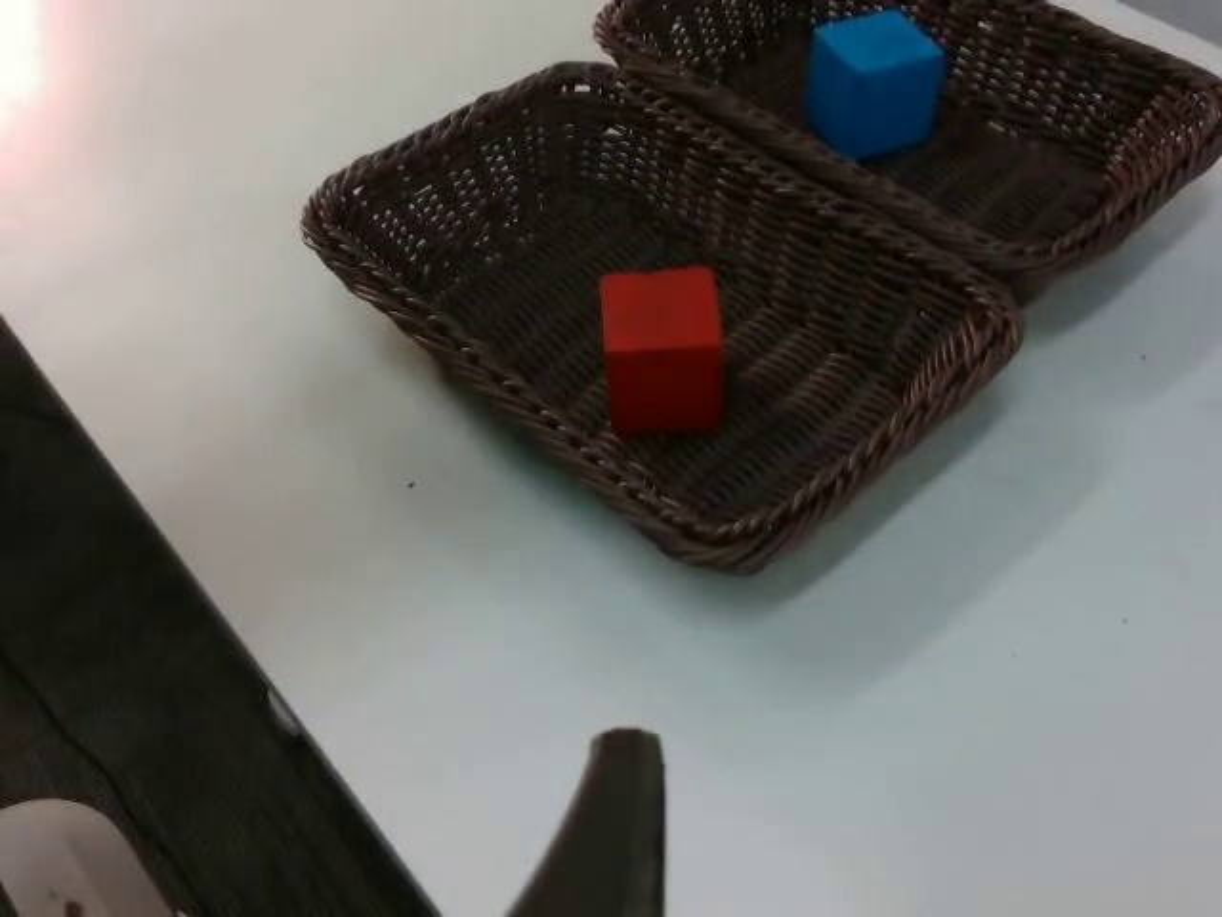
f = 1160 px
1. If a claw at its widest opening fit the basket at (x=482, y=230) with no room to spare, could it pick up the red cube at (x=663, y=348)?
Yes
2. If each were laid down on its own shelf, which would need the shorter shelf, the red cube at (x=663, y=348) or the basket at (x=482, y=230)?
The red cube
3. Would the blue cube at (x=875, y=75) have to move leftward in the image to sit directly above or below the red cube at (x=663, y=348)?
Yes
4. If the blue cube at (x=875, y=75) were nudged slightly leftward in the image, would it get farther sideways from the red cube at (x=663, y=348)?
No
